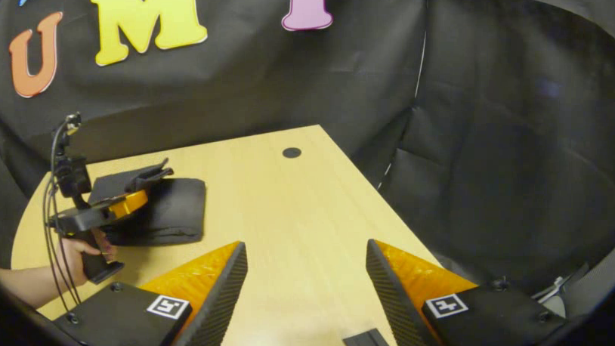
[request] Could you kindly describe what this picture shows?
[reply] The picture shows a light wooden table before a black backdrop with colourful letters, where a hand at the left holds a gripper device near a folded black item, while a gripper's orange and black jaws extend from the bottom edge.
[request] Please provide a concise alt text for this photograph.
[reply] A hand holds a gripper device over a light wooden table, with the orange and black jaws of another gripper in the foreground.
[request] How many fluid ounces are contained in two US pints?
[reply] 32 US fluid ounces
[request] Using depth, how far is the spot at (276, 144) from the spot at (344, 67), in mm? Format: JSON
[reply] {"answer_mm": 365}
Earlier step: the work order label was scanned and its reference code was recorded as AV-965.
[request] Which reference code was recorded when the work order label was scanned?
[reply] The recorded reference code was AV-965.
